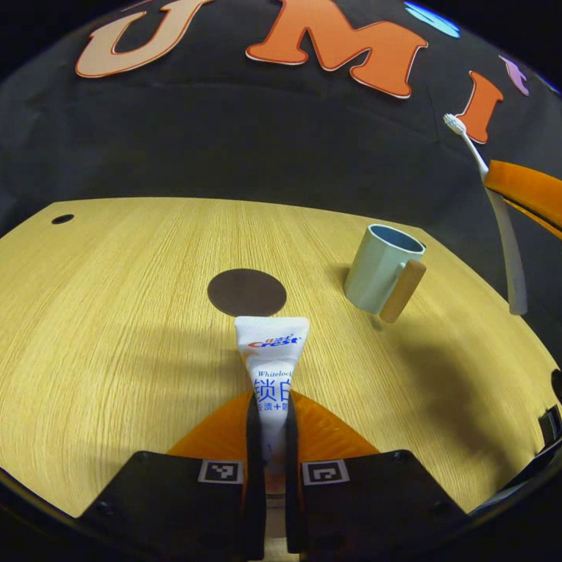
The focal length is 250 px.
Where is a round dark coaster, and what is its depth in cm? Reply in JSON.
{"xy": [247, 293], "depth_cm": 32.7}
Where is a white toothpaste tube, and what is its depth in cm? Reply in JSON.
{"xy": [272, 361], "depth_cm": 14.5}
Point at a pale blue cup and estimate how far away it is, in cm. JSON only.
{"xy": [382, 266], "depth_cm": 29.5}
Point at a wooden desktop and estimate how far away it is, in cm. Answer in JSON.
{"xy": [83, 328], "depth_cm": 22.3}
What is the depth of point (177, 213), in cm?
49.1
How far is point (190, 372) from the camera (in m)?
0.216
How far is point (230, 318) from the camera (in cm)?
28.6
